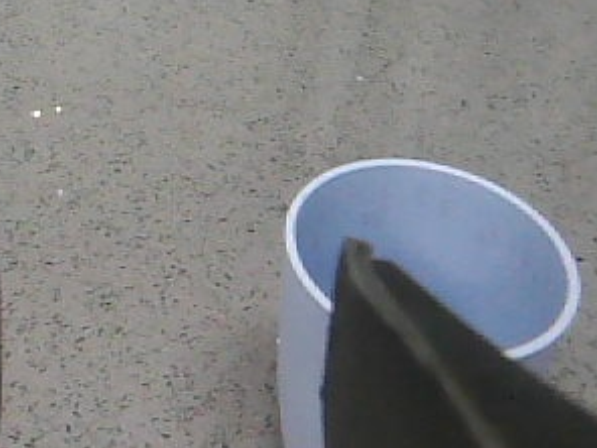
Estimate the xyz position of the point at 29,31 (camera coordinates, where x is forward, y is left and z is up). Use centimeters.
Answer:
(52.9, 14.8, 10.6)

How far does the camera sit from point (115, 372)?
0.367m

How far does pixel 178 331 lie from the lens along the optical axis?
0.386 metres

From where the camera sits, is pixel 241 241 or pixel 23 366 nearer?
pixel 23 366

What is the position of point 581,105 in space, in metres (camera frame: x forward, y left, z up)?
(0.536, -0.146, 0.062)

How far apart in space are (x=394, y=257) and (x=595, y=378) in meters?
0.114

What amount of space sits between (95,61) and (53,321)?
18.4 centimetres

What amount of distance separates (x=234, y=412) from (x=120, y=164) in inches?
5.66

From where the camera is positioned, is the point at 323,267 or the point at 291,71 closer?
the point at 323,267

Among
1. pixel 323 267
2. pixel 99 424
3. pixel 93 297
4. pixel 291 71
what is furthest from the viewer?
pixel 291 71

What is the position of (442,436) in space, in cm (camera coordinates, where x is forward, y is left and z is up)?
(9.1, -1.2, -1.8)

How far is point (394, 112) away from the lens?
514 millimetres

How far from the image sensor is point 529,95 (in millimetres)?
539

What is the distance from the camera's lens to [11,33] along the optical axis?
1.722 feet

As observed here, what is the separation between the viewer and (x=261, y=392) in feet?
1.217

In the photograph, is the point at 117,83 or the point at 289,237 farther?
the point at 117,83

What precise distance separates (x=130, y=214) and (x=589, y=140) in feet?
0.773

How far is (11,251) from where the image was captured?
40.4 cm

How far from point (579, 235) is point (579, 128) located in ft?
0.276

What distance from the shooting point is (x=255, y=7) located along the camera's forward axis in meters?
0.577

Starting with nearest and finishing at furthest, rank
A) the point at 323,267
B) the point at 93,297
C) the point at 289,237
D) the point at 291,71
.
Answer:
the point at 289,237, the point at 323,267, the point at 93,297, the point at 291,71

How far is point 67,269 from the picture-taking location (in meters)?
0.401

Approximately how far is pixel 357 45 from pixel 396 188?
259 millimetres
